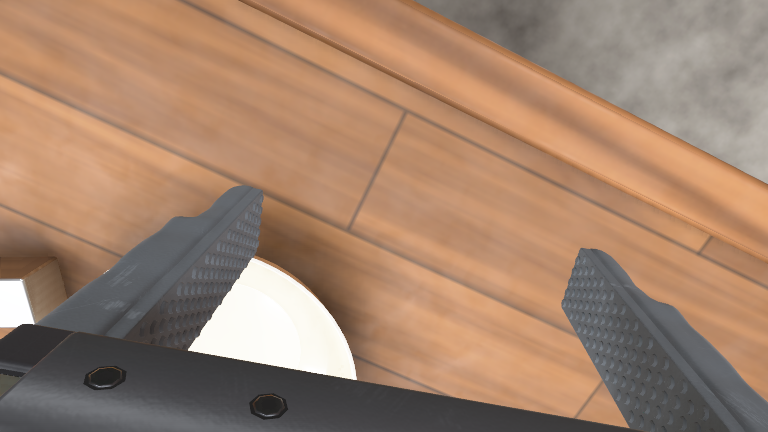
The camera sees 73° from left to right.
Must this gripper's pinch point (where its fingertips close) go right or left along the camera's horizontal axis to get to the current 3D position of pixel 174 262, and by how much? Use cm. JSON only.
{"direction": "left", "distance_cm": 5.9}

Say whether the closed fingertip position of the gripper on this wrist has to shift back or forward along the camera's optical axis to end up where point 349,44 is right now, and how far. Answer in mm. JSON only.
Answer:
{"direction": "forward", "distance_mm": 232}

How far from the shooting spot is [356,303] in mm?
504

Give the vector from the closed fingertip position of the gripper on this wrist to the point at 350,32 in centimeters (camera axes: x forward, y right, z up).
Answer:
(22.8, -3.8, 15.7)

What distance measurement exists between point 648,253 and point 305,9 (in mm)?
366

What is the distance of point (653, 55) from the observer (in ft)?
4.035

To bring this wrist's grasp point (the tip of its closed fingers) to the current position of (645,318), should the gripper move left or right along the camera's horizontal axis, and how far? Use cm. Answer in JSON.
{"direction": "right", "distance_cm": 5.7}

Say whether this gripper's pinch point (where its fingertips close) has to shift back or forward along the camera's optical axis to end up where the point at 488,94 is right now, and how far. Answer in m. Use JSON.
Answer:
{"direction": "forward", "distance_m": 0.240}

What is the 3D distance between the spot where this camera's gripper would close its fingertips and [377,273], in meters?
0.311

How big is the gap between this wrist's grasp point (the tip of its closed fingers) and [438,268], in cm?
30.9

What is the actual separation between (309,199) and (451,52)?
0.576ft

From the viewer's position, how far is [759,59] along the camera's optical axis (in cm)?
122.4

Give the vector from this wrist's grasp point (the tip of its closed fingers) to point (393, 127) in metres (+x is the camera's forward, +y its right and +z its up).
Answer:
(0.262, -0.003, 0.087)

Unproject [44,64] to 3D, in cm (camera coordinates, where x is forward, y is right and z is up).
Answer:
(44.0, -28.5, 12.7)

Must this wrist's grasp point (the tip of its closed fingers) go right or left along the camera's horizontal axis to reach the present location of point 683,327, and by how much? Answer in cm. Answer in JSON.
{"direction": "right", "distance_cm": 6.6}

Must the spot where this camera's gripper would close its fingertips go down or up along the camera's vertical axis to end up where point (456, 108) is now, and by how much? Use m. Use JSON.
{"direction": "up", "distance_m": 0.102}

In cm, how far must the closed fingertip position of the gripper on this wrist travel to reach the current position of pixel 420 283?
31.5

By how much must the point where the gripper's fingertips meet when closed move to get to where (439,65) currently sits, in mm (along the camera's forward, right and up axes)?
(234, 33, 132)

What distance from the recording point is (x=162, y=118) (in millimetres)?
451

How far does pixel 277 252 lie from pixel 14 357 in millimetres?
413
